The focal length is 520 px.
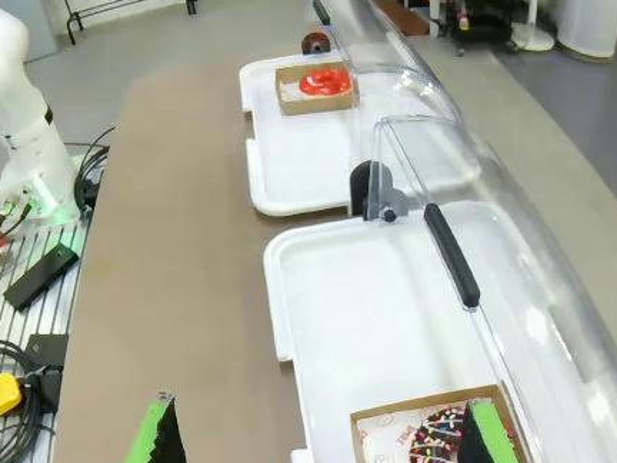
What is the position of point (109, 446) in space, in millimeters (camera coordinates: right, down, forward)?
(-203, 215, 466)

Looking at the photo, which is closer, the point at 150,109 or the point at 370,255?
the point at 370,255

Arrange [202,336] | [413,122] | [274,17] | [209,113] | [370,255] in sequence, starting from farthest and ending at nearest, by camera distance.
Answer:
[274,17] → [209,113] → [370,255] → [202,336] → [413,122]

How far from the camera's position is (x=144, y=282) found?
0.63 metres

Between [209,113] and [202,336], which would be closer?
[202,336]

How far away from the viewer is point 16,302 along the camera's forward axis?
31.40 inches

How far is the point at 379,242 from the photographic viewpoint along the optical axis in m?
0.62

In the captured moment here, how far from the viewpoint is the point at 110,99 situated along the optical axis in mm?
2804

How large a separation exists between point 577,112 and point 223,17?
8.127 feet

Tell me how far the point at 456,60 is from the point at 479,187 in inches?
106.95

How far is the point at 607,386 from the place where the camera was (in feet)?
0.99

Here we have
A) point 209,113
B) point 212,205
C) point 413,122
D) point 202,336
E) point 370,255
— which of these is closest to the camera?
point 413,122

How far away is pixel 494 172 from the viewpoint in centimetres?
47.5

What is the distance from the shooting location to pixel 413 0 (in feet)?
11.15

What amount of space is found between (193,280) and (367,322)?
0.22 m

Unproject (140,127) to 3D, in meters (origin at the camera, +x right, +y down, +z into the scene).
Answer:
(-0.305, -0.194, 0.905)

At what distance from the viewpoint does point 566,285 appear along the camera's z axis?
375 millimetres

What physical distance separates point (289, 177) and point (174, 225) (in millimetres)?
172

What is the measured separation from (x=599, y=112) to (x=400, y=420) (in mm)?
2586

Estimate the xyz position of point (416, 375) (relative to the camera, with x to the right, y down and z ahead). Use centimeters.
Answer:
(10.8, 14.1, 49.1)

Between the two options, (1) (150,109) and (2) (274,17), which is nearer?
(1) (150,109)

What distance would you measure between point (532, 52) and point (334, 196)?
113.07 inches

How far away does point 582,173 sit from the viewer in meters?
2.06
